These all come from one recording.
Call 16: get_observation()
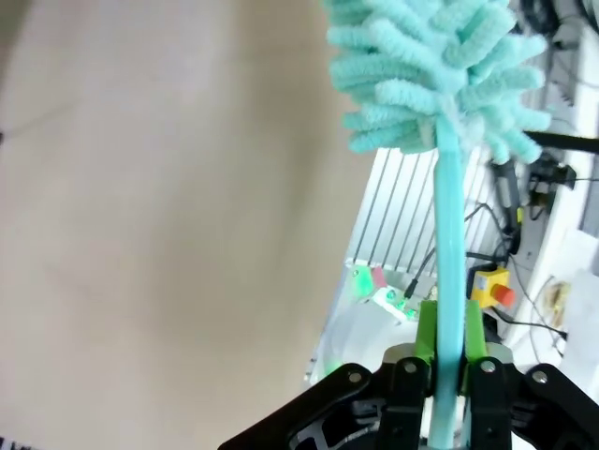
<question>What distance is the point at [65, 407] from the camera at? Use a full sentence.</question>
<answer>Along the camera's viewing axis, the point at [65, 407] is 30.4cm out.</answer>
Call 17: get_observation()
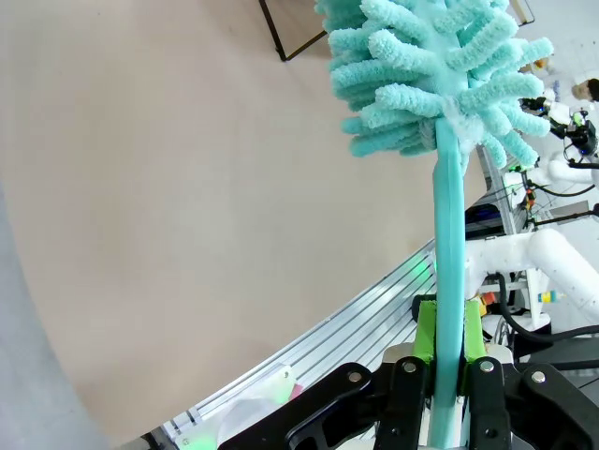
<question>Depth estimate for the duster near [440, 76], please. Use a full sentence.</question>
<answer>In this image, the depth of the duster near [440, 76] is roughly 10.5cm.</answer>
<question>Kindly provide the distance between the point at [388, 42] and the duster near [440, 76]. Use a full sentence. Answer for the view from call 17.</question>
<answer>From the point at [388, 42] to the duster near [440, 76] it is 2.3cm.</answer>
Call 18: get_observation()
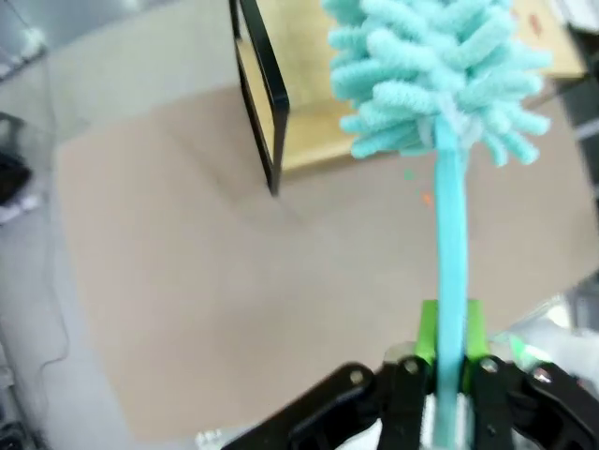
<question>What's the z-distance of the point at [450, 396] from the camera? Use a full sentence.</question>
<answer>From where the picture was taken, the point at [450, 396] is about 10.5cm away.</answer>
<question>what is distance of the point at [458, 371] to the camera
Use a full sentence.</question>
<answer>In camera coordinates, the point at [458, 371] has a depth of 10.5cm.</answer>
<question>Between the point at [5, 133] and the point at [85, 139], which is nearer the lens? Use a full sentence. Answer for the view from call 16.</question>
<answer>Comparing the point at [85, 139] with the point at [5, 133], the nearer to the camera is the point at [5, 133].</answer>
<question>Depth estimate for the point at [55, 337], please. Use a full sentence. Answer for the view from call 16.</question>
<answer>The z-distance from the camera to the point at [55, 337] is 29.5cm.</answer>
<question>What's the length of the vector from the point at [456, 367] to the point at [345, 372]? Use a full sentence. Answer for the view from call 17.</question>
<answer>The 3D distance between the point at [456, 367] and the point at [345, 372] comes to 4.2cm.</answer>
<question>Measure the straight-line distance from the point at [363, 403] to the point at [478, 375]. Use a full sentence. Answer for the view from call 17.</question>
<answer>The 3D distance between the point at [363, 403] and the point at [478, 375] comes to 3.7cm.</answer>
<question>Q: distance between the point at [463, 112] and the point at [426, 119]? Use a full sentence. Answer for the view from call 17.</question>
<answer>A string stretched from the point at [463, 112] to the point at [426, 119] would measure 1.4cm.</answer>
